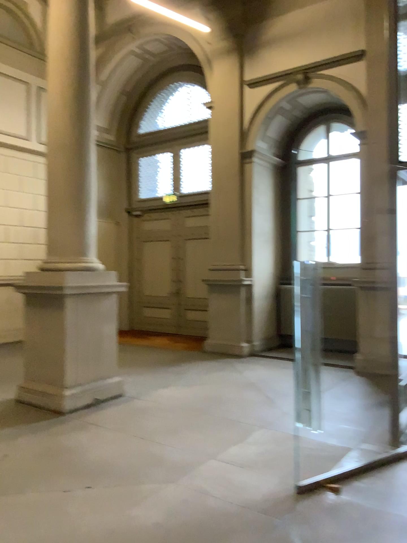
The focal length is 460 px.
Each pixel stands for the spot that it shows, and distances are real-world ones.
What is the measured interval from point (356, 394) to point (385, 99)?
3041 millimetres

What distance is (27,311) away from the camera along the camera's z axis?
4996 millimetres

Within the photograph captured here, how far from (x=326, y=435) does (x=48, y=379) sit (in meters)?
2.83

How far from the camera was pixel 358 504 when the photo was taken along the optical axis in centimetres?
284

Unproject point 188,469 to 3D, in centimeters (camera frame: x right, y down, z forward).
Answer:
(-11, 145, 332)

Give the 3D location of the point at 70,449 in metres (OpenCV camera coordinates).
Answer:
(-1.09, 1.45, 3.68)

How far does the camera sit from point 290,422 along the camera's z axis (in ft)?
14.3

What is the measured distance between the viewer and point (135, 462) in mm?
3430

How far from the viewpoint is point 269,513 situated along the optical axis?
274 cm

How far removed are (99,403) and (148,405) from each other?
0.54 m

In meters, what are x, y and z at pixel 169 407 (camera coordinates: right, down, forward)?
(-0.36, 1.42, 4.70)

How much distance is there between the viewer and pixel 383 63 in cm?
376

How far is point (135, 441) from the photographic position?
151 inches

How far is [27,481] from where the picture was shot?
3143 mm

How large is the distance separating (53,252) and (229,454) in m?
2.82

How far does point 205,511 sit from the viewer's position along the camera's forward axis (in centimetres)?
277
